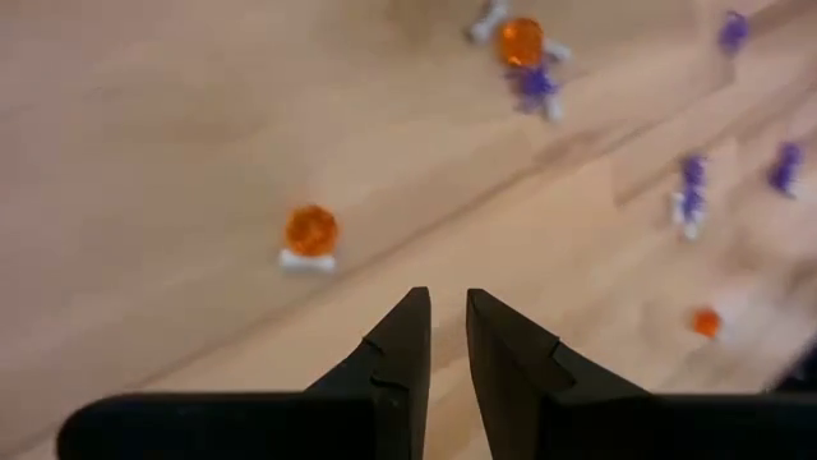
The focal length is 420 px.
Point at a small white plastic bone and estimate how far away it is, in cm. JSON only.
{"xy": [294, 262], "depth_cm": 19.0}
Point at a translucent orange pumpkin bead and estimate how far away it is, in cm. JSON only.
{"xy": [520, 32], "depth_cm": 22.2}
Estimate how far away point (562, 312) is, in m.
0.283
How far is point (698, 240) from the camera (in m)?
0.347
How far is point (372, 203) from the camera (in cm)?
20.3
